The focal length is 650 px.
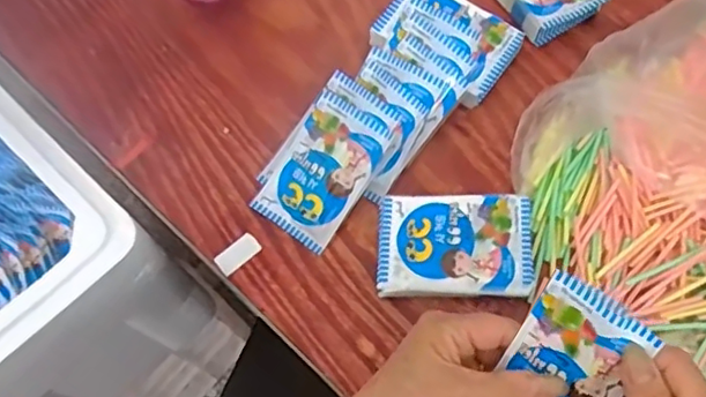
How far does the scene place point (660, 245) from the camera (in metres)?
0.445

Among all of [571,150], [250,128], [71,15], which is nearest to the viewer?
[571,150]

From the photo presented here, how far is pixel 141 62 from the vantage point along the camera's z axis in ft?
1.817

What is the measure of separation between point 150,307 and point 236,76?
204 millimetres

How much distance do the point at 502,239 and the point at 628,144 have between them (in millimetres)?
112

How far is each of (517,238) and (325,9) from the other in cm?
26.1

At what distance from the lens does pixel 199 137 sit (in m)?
0.524

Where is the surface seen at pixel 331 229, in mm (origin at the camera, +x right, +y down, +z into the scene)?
(-15, 22, 474)

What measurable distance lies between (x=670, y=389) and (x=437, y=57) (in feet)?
0.946

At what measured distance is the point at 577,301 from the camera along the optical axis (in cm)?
33.1

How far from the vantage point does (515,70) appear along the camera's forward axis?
52.9 cm

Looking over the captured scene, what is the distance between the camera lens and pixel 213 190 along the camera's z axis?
50.5 centimetres

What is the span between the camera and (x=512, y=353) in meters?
0.360

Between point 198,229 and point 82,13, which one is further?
point 82,13

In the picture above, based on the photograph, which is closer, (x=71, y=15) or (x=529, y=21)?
(x=529, y=21)

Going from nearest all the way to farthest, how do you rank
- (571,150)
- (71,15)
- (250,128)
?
(571,150)
(250,128)
(71,15)

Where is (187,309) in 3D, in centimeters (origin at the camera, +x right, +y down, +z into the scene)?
(-15.0, 10.2, 60.7)

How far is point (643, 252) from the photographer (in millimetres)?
447

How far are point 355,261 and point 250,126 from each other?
0.138 metres

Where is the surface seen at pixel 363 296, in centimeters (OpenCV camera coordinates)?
(0.8, 7.0, 46.7)

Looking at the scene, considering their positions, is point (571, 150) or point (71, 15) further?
point (71, 15)

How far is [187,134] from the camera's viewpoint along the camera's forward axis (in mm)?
526

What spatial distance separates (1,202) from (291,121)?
0.301 meters
